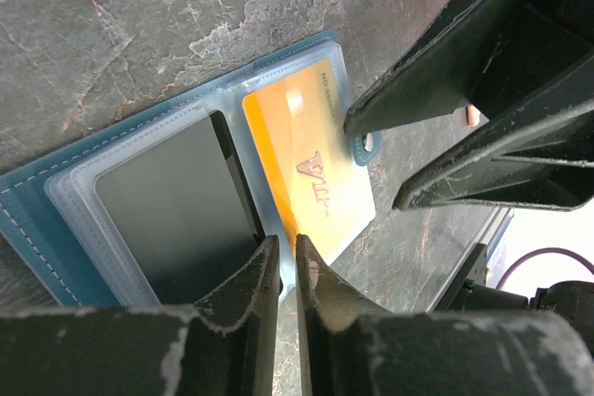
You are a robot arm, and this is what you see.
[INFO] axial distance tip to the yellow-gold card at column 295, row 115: 38 mm
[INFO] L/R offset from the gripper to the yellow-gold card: 4 mm right
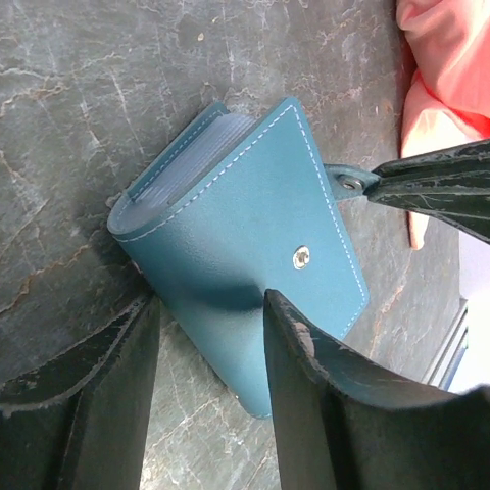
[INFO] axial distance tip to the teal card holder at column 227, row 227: 9 mm
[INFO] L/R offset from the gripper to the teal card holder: 6 mm right
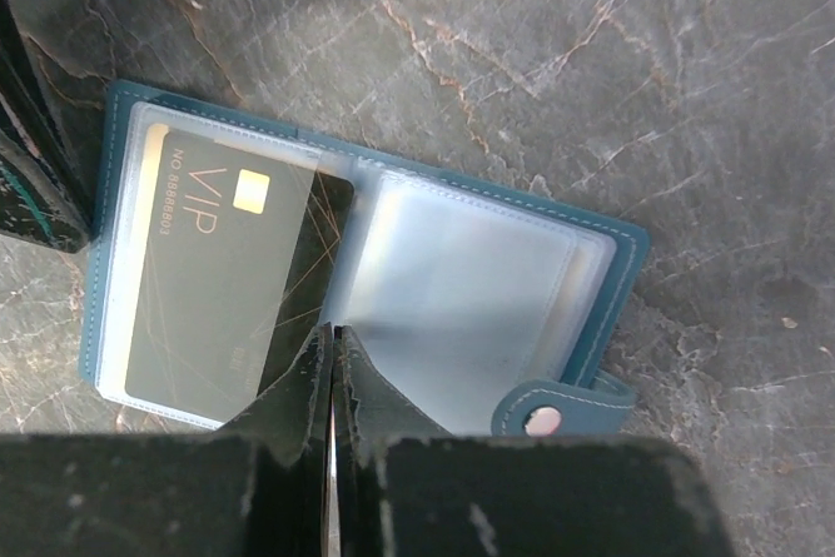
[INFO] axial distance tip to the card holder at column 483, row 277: 10 mm
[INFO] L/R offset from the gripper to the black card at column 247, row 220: 24 mm left
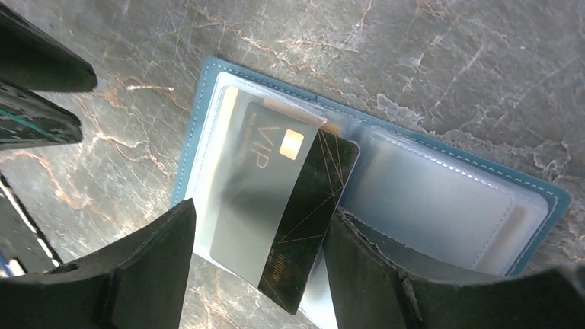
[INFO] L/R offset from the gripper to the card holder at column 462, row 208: 82 mm right
